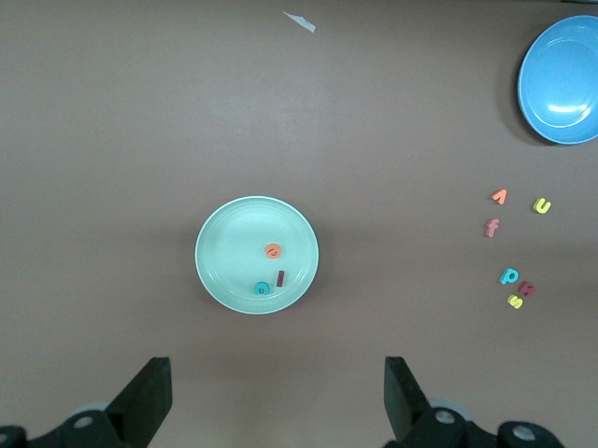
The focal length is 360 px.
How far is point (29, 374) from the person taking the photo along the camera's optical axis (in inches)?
24.10

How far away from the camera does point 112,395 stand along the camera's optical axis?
63.2 centimetres

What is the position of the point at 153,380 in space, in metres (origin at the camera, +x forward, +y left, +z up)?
(0.132, 0.054, -0.056)

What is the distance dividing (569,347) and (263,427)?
0.607m

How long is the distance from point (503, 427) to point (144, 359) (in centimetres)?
64.5

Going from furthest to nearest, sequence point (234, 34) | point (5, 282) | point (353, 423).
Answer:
point (353, 423) > point (5, 282) > point (234, 34)

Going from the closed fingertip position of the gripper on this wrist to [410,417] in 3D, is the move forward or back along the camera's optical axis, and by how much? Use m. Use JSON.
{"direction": "back", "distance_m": 0.051}

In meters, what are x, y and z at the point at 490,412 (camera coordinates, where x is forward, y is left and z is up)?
(0.707, -0.371, -0.363)

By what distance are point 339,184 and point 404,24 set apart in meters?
0.268

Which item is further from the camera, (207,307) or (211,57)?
(207,307)

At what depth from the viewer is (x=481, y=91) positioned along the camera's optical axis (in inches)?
23.36

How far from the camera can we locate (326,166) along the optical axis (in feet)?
1.946

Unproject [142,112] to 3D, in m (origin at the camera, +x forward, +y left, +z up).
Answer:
(0.553, 0.245, 0.178)

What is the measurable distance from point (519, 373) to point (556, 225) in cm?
29.5

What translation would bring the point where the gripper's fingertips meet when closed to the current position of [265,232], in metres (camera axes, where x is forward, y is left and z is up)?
(0.437, 0.049, 0.054)

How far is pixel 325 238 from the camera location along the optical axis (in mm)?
615

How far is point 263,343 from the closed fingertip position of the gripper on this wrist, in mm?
499

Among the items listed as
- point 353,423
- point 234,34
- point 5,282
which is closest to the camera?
point 234,34

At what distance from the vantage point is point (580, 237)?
0.656 meters

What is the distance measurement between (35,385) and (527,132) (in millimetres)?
949

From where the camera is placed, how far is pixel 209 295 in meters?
0.615

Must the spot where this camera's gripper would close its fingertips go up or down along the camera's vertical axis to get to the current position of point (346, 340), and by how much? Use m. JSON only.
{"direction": "down", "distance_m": 0.140}

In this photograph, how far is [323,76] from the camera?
1.861 feet

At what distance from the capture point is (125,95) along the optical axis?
21.53 inches

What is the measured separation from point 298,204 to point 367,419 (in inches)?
17.04

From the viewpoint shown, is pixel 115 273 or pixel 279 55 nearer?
pixel 279 55
